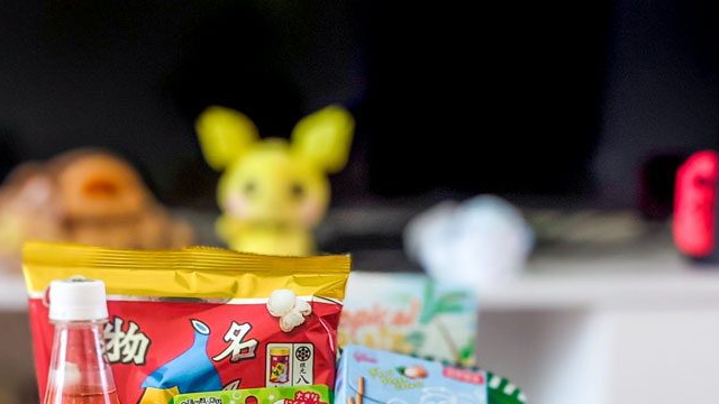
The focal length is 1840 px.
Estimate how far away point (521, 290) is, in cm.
210.2
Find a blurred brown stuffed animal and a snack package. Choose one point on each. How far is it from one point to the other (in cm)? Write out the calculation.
Blurred brown stuffed animal: pixel (58, 209), depth ≈ 213.0 cm
Snack package: pixel (196, 323), depth ≈ 102.0 cm
Offset in the image plane ≈ 29.1 cm
Depth offset = 213.0 − 102.0 = 111.0 cm
Total distance = √(offset in the image plane² + depth offset²) = √(29.1² + 111.0²) = 114.8 cm
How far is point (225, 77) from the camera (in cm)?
226.3
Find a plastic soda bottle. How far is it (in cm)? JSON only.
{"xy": [80, 395], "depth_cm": 98.4}
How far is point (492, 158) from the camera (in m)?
2.289
